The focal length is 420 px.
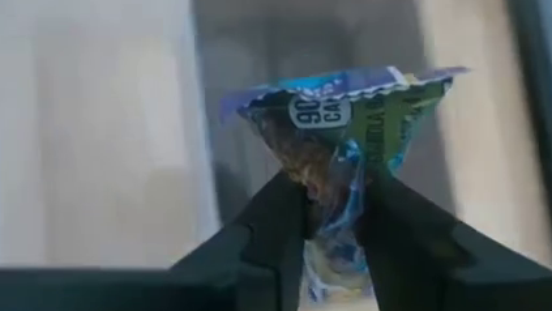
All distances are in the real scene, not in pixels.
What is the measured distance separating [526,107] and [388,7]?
0.547 ft

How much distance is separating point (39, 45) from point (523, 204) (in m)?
0.387

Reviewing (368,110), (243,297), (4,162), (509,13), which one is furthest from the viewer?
(509,13)

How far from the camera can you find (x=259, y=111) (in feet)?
0.296

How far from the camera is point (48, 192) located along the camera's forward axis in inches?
10.63

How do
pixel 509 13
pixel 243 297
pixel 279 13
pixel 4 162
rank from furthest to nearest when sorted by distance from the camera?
pixel 509 13, pixel 279 13, pixel 4 162, pixel 243 297

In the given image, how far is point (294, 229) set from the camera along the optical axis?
8.6 centimetres

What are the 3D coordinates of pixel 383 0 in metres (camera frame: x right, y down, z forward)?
(0.078, -0.112, 0.297)

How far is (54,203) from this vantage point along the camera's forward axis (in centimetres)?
27.0

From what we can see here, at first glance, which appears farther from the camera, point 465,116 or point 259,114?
point 465,116

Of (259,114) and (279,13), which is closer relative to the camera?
(259,114)

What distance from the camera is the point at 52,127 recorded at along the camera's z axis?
273mm

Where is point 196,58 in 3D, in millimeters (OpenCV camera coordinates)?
(-56, -69, 299)

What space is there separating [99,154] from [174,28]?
101mm

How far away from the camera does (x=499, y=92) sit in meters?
0.356

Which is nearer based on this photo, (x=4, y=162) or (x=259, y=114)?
(x=259, y=114)

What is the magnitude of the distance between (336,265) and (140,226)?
207mm

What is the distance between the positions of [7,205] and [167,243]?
99 mm

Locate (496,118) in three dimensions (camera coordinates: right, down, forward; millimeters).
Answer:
(188, -32, 354)

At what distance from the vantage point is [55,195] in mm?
271

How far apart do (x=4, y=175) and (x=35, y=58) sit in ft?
0.253

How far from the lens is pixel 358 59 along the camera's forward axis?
32.5 cm

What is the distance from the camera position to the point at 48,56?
27.7cm
